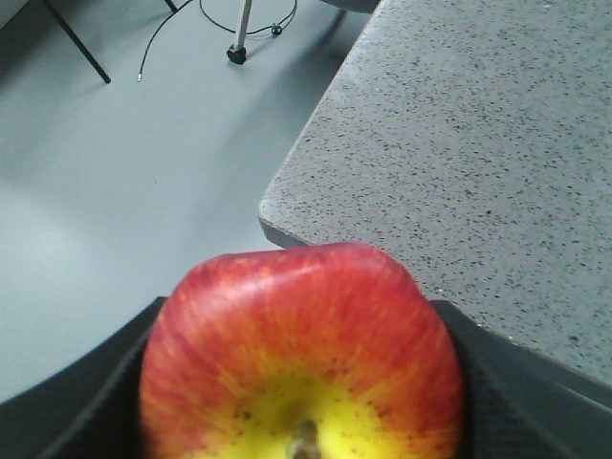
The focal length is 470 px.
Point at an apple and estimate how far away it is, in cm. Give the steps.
Location: (301, 354)
Endpoints: (145, 350), (453, 350)
Size in pixels = 453 - 145 = 308 px
Real size ≈ 5.8 cm
Depth = focal length · real size / size in pixels = 470 · 5.8 / 308 = 8.9 cm
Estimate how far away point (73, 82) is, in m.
1.50
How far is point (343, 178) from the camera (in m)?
0.35
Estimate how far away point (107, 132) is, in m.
1.41
